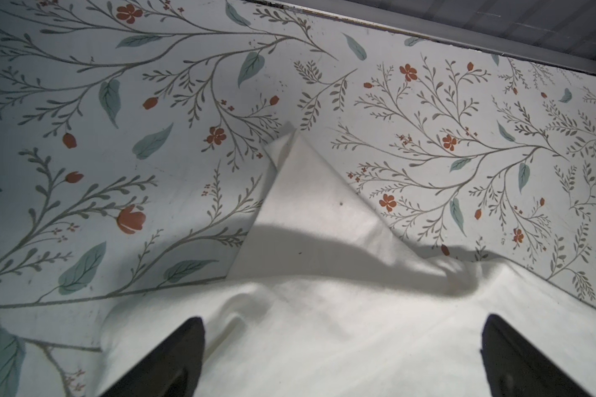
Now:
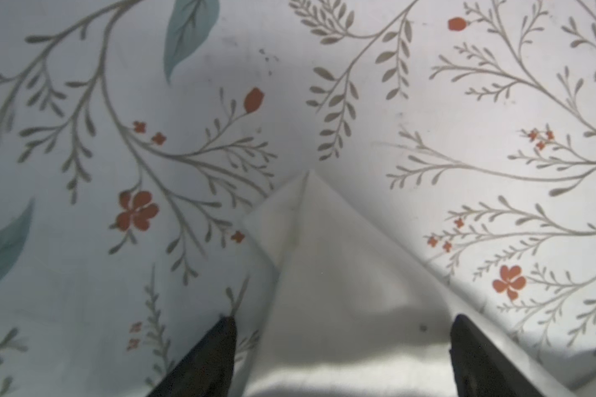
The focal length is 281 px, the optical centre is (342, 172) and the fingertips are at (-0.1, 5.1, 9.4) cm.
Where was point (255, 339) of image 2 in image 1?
[260, 203]
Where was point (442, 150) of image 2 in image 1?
[358, 136]
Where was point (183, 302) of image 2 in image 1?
[230, 179]
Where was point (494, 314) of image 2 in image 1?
[380, 215]
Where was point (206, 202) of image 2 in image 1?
[247, 138]
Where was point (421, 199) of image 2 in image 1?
[346, 156]
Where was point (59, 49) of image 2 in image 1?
[195, 67]
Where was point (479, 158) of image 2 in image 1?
[375, 143]
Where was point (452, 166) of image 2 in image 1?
[361, 143]
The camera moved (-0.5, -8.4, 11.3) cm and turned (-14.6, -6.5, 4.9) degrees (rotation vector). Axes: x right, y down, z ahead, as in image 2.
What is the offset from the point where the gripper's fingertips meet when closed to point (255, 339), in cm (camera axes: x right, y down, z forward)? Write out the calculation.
In image 1: (260, 203)
Lens distortion: small
With the camera's turn undone = (260, 203) rotated by (14.6, 6.5, -4.9) degrees = (293, 137)
Shift in y = 137 − 339 = -202 px
Pixels from centre = 137 − 172 = -35 px
Depth = (focal length × move down − pixels from centre × move ahead) ÷ shift = (281 × (-8.4) − (-35) × 11.3) ÷ (-202) = (-2360.4 − (-395.5)) ÷ (-202) = -1964.9 ÷ (-202) = 9.7 cm
Right of the camera ≈ -3.0 cm
Down from the camera ≈ 5.4 cm
Offset = (right, down, depth) − fingertips = (-3.0, 5.4, 9.7) − (-0.1, 5.1, 9.4) = (-2.9, 0.3, 0.3) cm
Between the fingers? maybe
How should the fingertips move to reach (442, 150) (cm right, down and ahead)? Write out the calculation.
In image 1: (358, 136)
Lens distortion: small
With the camera's turn undone = (358, 136) rotated by (14.6, 6.5, -4.9) degrees = (386, 55)
Shift in y = 55 − 150 = -95 px
Pixels from centre = 55 − 172 = -117 px
Depth = (focal length × move down − pixels from centre × move ahead) ÷ shift = (281 × (-8.4) − (-117) × 11.3) ÷ (-95) = (-2360.4 − (-1322.1)) ÷ (-95) = -1038.3 ÷ (-95) = 10.9 cm
Right of the camera = (x − centre x) × depth ÷ focal length = (442 − 342) × 10.9 ÷ 281 = 3.9 cm
Down from the camera = (y − centre y) × depth ÷ focal length = (150 − 172) × 10.9 ÷ 281 = -0.9 cm
Offset = (right, down, depth) − fingertips = (3.9, -0.9, 10.9) − (-0.1, 5.1, 9.4) = (4.0, -6.0, 1.5) cm
Between the fingers? no
